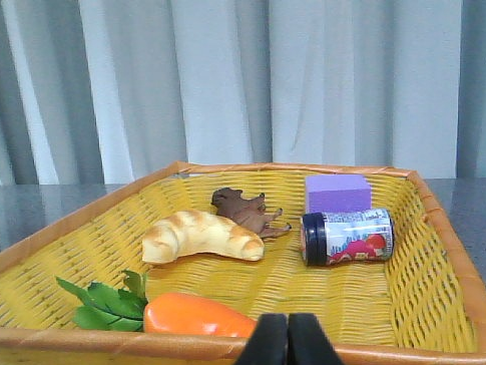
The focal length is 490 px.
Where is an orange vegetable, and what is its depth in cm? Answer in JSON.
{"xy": [197, 317], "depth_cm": 29.1}
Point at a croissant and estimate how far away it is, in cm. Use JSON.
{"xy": [199, 237], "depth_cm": 43.4}
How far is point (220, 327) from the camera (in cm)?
28.5
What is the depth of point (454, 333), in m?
0.244
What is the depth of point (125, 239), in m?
0.416
